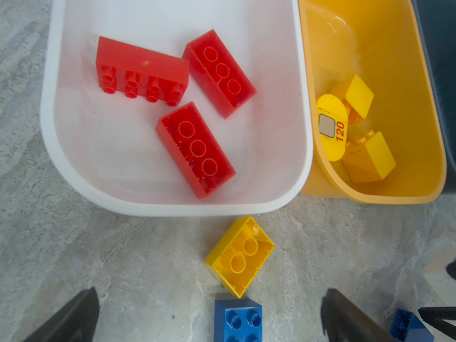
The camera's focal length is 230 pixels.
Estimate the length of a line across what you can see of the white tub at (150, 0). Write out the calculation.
Actual size ~ 16.5 cm
Opposite edges: (43, 84), (306, 84)
Size in the image = 306 - 43 = 263 px
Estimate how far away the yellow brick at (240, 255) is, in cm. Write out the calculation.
Actual size ~ 5.0 cm
Opposite edges: (220, 281), (262, 229)
Size in the image = sqrt((262 - 220)**2 + (281 - 229)**2) = 67 px
Depth = focal length * actual size / size in the image = 230 * 5.0 / 67 = 17.2 cm
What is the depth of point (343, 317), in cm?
7.9
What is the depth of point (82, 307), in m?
0.083
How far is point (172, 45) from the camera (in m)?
0.214
